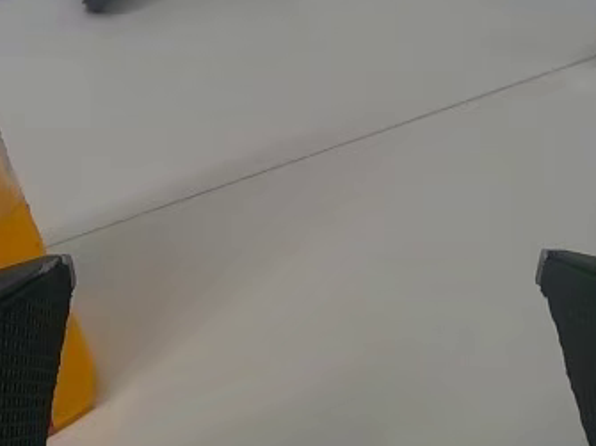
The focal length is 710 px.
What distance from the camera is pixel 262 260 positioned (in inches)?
8.89

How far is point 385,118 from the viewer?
0.983 feet

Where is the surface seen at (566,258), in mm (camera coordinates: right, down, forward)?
(37, 5, 101)

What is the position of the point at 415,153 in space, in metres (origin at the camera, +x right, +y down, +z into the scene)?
(0.044, -0.026, 0.271)

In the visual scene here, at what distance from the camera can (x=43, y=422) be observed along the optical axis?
0.09 m

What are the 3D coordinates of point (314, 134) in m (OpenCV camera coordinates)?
(0.006, -0.037, 0.296)

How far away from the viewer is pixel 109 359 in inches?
7.71

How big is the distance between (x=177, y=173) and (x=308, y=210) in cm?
6.5

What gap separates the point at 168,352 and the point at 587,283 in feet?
0.42

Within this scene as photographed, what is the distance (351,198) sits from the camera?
250mm

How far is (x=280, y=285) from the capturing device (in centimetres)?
21.4

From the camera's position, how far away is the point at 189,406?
0.18 m

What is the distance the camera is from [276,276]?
8.60 inches

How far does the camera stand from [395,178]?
25.8 centimetres
